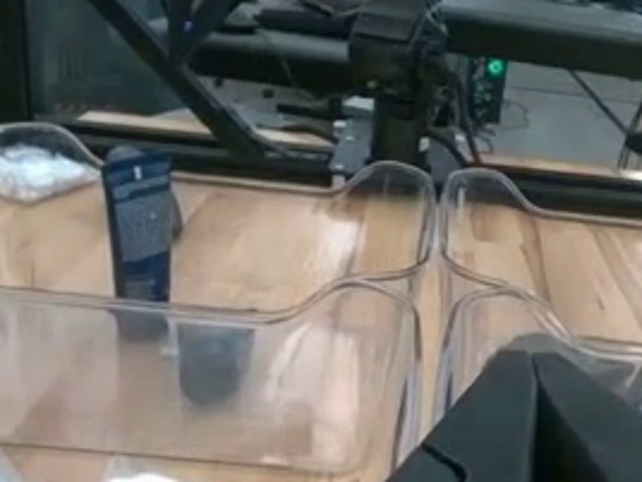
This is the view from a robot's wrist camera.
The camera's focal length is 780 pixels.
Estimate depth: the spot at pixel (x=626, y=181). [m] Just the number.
0.801
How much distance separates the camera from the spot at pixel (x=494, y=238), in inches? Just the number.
26.3
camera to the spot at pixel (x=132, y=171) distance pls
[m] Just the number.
0.460
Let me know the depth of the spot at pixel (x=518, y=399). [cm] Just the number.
8.4
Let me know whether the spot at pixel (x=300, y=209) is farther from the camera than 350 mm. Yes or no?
Yes
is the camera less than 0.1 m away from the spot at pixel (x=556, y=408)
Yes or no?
Yes
